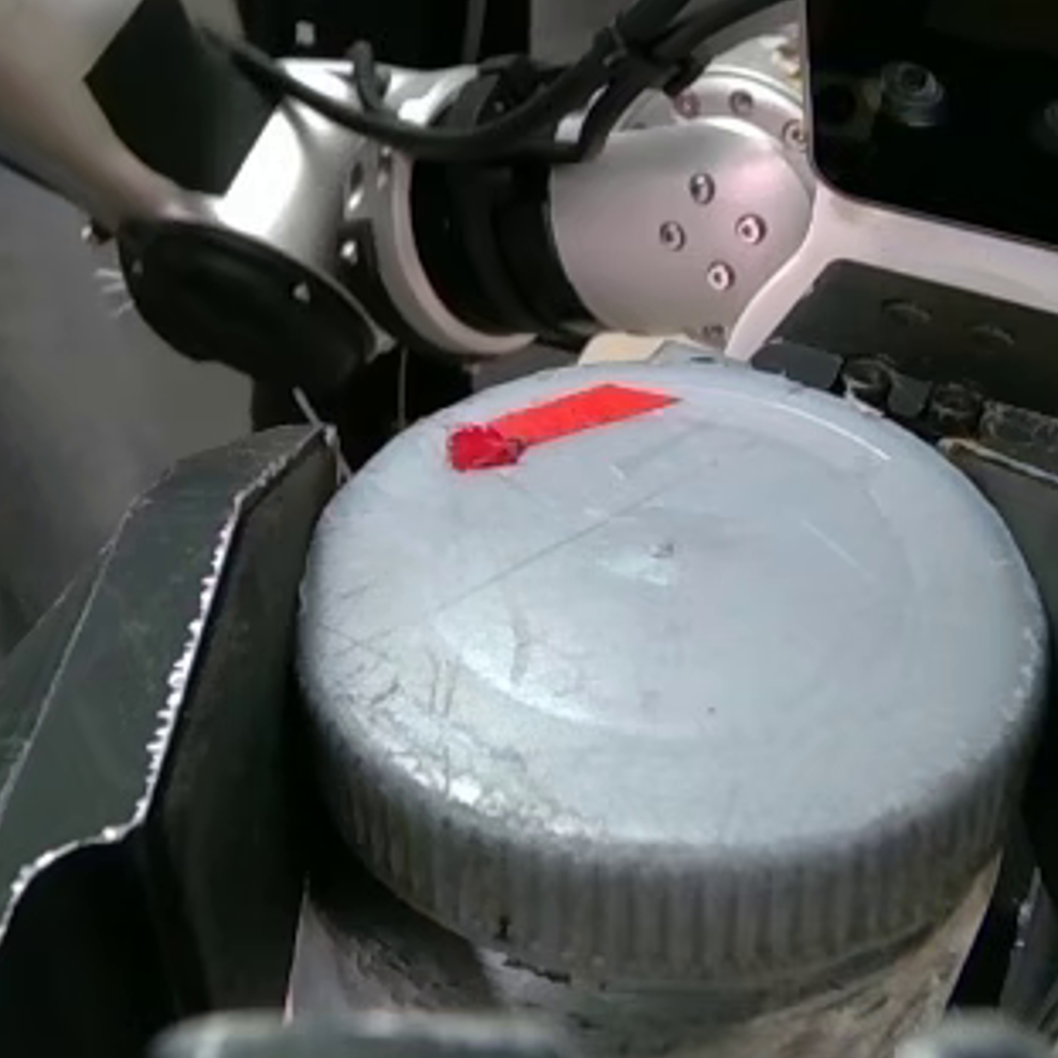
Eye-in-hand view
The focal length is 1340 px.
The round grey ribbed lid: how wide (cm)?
From the image, the width of the round grey ribbed lid is estimated at 4.3 centimeters.
